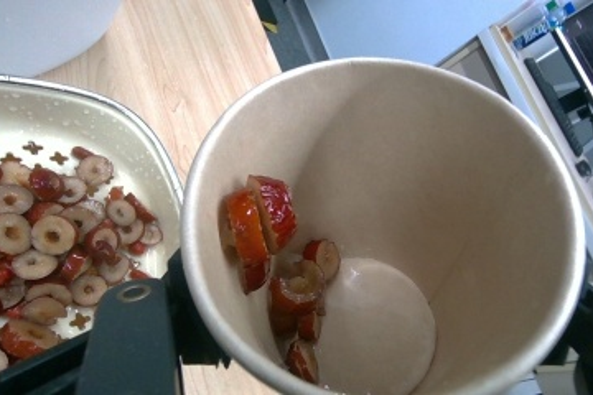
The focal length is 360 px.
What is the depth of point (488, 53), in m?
1.261
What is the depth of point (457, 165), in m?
0.106
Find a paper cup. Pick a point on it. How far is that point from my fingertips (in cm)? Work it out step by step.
Where the fingertips would meet: pixel (358, 218), depth: about 11.2 cm
Paper cup: pixel (386, 223), depth: about 14.9 cm
Ahead = object depth - fingertip depth = 14.9 - 11.2 = 3.7 cm
Right of the fingertips: about 1.5 cm
Down from the fingertips: about 0.4 cm
Total distance = sqrt(ahead^2 + right^2 + down^2) = sqrt(3.7^2 + 1.5^2 + 0.4^2) = 4.0 cm
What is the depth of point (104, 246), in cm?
15.5
